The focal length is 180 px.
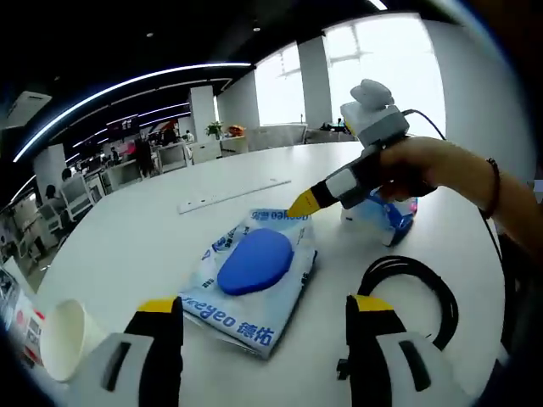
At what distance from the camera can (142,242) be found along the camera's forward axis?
0.892 feet

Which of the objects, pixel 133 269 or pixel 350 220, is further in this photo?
pixel 350 220

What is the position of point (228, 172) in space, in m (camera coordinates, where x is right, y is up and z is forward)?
(-0.154, 0.155, 0.639)

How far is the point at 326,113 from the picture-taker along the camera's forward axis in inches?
95.28

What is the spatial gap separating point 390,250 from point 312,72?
3209 mm

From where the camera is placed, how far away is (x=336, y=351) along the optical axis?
0.356 feet

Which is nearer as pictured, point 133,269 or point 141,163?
point 133,269

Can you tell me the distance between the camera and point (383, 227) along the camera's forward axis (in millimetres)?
218

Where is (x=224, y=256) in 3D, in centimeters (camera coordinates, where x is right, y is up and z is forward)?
(-5.8, -5.3, 21.8)

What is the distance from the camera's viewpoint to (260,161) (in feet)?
2.526

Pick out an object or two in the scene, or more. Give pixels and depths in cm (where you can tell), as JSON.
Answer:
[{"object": "white power strip", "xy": [233, 195], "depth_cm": 42.7}, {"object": "paper cup", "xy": [64, 339]}, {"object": "white table", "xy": [127, 237], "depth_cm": 28.6}, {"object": "small blue-and-white packet", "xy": [382, 219], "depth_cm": 21.7}, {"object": "coiled black cable", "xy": [411, 292]}]

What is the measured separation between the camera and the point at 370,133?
0.150 m

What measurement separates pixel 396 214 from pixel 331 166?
455mm

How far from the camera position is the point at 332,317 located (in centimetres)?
14.0

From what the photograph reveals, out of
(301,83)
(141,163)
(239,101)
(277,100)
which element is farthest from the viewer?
(239,101)

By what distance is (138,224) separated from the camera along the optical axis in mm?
338

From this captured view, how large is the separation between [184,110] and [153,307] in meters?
6.243

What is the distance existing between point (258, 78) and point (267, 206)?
457.6 centimetres
